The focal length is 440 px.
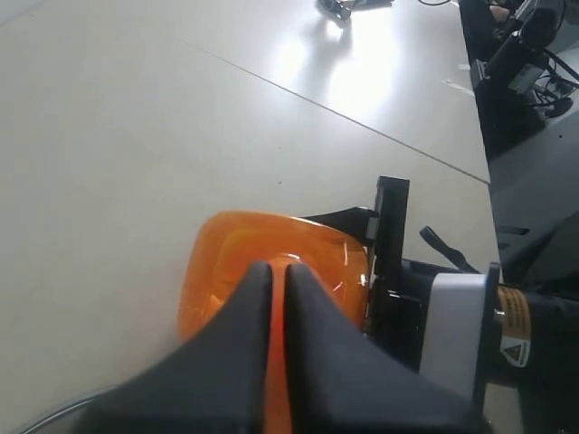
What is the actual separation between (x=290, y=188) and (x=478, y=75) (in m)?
0.838

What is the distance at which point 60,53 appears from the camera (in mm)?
571

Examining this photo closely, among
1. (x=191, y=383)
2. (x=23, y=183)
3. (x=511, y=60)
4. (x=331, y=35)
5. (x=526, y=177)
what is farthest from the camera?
(x=526, y=177)

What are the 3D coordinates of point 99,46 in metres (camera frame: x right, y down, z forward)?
(-0.254, -0.204, 0.609)

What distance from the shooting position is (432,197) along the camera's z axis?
0.619 m

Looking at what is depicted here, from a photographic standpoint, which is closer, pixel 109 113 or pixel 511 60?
pixel 109 113

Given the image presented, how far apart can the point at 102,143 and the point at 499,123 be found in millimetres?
1099

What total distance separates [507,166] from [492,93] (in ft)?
0.867

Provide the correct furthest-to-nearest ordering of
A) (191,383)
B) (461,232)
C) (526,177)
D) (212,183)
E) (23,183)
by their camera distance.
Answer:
(526,177)
(461,232)
(212,183)
(23,183)
(191,383)

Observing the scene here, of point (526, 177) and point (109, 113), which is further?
point (526, 177)

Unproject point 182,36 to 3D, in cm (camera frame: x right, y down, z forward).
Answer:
(-16.3, -24.9, 69.4)

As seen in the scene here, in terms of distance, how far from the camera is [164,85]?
0.596 metres

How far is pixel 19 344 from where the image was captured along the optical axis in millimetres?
334

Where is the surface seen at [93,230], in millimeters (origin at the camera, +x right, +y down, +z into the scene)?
(-180, 31, 417)

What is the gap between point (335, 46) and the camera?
846 millimetres

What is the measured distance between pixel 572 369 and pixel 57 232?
16.12 inches

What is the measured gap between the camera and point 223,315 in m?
0.089

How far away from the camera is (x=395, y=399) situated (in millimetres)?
58

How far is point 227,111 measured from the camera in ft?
1.977

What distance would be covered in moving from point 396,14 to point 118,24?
0.673 meters

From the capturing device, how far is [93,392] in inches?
12.84

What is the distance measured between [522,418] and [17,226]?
1.623 feet

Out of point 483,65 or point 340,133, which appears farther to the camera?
point 483,65
